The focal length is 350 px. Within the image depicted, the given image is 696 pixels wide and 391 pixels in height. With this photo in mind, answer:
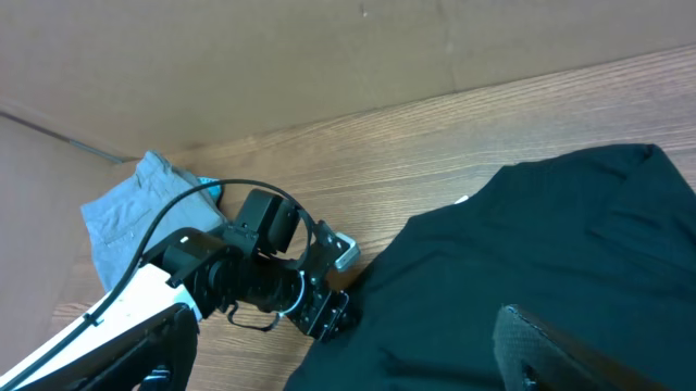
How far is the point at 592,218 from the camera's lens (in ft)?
1.50

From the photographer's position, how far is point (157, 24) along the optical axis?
518 mm

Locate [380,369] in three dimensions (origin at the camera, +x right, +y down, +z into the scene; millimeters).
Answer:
(49, 245, 489)

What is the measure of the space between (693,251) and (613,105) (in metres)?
0.22

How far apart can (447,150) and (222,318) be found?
0.49 m

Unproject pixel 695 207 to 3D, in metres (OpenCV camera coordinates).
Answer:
(0.411, 0.017, 0.410)

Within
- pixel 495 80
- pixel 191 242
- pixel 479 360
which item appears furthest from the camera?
pixel 495 80

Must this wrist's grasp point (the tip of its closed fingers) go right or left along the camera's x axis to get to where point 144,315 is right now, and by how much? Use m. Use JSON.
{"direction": "left", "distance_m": 0.160}

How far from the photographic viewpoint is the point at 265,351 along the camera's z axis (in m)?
0.57

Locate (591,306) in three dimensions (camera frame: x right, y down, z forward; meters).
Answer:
(0.297, 0.137, 0.422)

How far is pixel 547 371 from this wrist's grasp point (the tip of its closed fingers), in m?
0.05

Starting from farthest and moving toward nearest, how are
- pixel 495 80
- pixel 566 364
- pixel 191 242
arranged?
pixel 495 80 > pixel 191 242 > pixel 566 364

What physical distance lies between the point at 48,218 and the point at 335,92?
0.80m

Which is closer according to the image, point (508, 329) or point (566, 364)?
point (566, 364)

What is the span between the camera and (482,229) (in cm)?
51.2

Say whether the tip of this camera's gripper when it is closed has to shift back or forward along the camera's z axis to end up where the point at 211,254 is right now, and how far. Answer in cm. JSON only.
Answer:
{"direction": "forward", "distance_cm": 22.7}

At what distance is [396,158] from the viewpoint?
0.62 metres

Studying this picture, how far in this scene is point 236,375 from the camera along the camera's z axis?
574mm

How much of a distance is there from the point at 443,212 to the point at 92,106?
0.73 metres

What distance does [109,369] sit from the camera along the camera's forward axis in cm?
6.1

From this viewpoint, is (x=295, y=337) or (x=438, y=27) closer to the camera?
(x=438, y=27)

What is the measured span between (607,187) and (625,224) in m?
0.05

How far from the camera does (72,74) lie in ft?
2.08

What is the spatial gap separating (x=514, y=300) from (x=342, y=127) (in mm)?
433

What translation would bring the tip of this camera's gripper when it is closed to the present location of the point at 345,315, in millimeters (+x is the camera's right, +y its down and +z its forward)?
(1, 129, 379)

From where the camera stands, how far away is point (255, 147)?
78.7 cm

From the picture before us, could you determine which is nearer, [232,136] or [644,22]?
[644,22]
